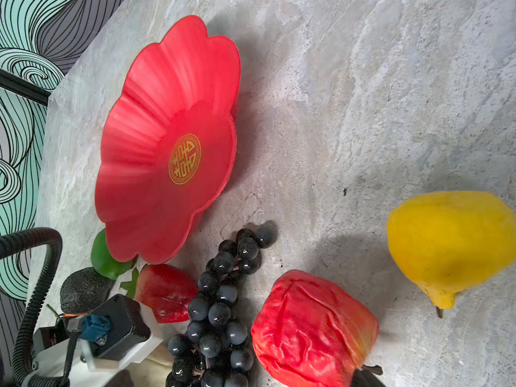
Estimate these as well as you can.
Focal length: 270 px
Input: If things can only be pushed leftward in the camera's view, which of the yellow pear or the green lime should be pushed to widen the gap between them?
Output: The green lime.
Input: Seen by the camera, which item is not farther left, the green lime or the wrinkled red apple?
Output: The wrinkled red apple.
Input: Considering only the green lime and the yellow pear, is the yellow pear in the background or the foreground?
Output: The foreground.
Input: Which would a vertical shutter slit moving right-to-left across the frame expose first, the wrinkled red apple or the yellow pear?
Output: The yellow pear.
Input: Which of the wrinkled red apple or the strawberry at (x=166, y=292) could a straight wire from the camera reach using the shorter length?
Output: The wrinkled red apple.
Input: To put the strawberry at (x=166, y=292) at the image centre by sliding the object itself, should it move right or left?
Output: Right.
